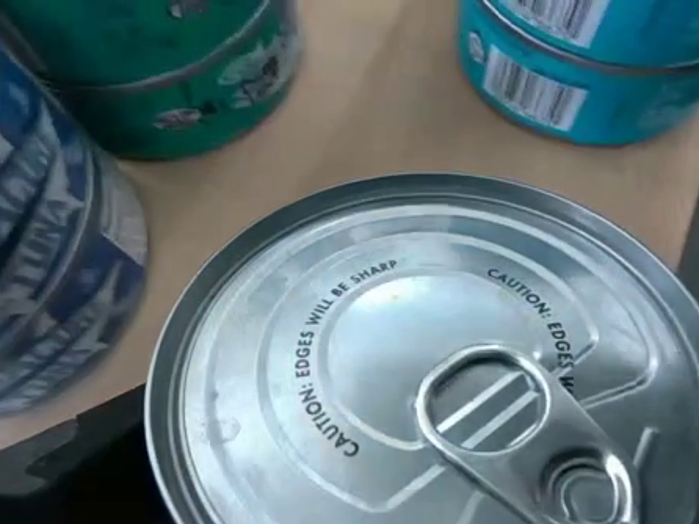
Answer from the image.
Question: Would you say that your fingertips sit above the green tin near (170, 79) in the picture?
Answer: No.

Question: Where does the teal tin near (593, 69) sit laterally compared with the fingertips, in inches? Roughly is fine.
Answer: Right: 2in.

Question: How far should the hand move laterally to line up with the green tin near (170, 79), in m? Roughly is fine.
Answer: Left: 0.07m.

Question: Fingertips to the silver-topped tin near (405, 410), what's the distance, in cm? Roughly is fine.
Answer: 3cm.

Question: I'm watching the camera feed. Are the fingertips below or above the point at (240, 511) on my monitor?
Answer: Above.

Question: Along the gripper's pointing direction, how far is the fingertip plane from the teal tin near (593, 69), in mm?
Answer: 43mm.

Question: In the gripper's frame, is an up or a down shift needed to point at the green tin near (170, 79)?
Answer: Up.

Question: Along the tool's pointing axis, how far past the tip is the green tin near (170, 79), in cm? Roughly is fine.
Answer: 5cm.

